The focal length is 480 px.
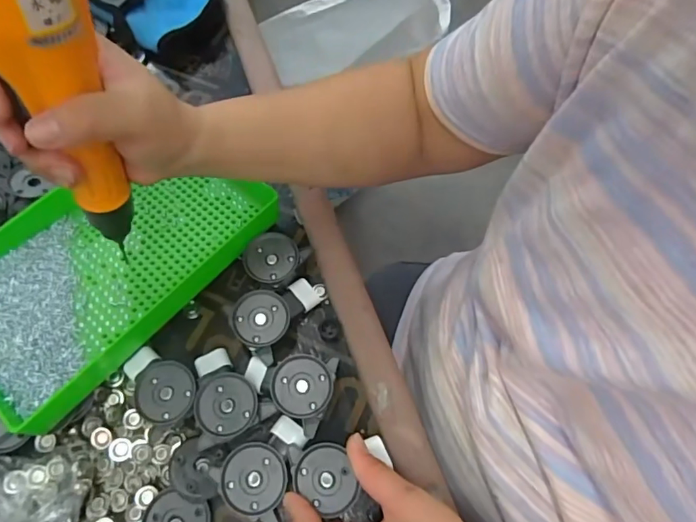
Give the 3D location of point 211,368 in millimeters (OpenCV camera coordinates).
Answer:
(-102, 80, 344)

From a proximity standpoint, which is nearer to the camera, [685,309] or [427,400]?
[685,309]

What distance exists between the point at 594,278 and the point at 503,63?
13.2 cm

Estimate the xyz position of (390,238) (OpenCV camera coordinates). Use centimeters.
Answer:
(10.2, -5.5, 118.3)

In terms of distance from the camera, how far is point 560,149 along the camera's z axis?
272 millimetres

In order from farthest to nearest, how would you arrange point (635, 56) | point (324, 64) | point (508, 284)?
point (324, 64)
point (508, 284)
point (635, 56)

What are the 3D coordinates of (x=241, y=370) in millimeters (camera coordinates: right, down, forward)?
(-81, 83, 357)

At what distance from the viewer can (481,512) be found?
1.116 feet

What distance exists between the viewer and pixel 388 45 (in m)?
0.817

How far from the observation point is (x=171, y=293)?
1.177 feet

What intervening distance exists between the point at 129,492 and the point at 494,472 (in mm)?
246

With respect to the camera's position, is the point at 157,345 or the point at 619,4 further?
the point at 157,345

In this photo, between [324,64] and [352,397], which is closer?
[352,397]

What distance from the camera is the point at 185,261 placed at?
0.374 m

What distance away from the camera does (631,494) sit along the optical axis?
254mm

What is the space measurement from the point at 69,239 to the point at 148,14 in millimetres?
268

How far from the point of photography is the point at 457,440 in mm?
347

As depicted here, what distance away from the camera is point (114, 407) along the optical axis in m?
0.339

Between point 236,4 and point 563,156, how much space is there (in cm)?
41.6

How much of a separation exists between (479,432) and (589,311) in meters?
0.112

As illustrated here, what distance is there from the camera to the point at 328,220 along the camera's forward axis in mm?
400

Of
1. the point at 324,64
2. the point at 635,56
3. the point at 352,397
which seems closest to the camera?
the point at 635,56

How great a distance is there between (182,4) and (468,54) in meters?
0.345
